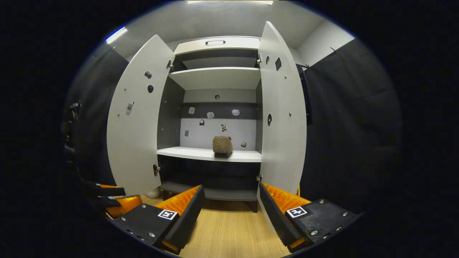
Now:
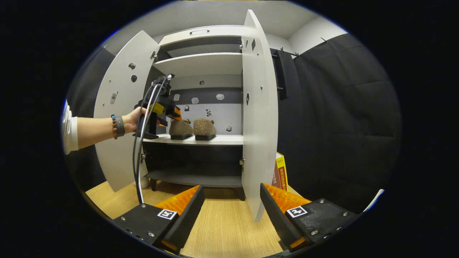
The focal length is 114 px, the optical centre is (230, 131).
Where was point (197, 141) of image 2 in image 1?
[216, 158]
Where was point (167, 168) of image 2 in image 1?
[180, 181]
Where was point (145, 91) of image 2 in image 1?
[162, 102]
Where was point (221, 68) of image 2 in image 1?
[238, 83]
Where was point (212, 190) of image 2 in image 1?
[226, 203]
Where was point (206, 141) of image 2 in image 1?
[225, 158]
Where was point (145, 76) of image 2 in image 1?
[162, 86]
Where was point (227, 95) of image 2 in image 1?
[242, 111]
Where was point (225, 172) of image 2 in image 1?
[240, 186]
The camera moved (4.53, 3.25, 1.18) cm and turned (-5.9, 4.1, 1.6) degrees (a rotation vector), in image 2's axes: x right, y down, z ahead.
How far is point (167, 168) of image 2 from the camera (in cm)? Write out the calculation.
In image 1: (180, 181)
Lens distortion: too large to triangulate
Estimated depth ~ 53.9 cm
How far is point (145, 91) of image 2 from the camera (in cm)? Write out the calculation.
In image 1: (162, 102)
Lens distortion: too large to triangulate
Estimated depth ~ 42.6 cm
